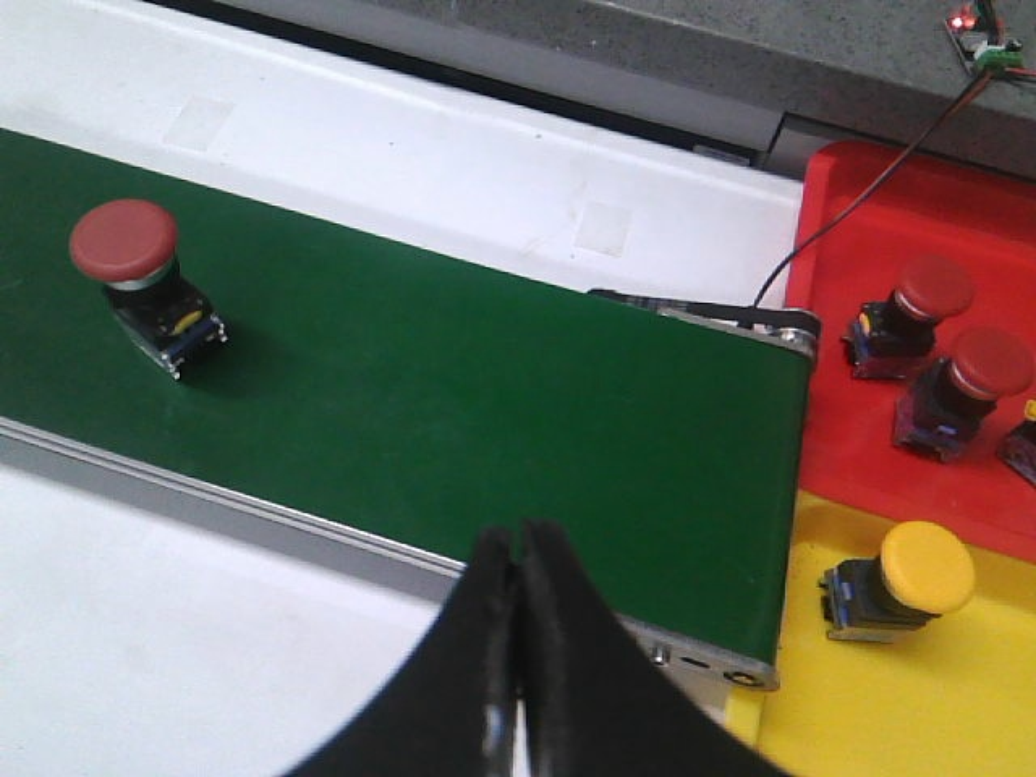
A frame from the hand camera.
What's the grasp width for the yellow button at (926, 565)? Measure in cm. 3.6 cm
Taking depth into account, what's the distance between the red button at (123, 242) and the red tray at (973, 217)? Measure in cm. 49.1 cm
Ranking the red button at (123, 242) and the green conveyor belt by distance from the camera, which comes out farther? the green conveyor belt
Identify whichever of the red tray and the yellow button at (926, 565) lies farther from the camera. the red tray
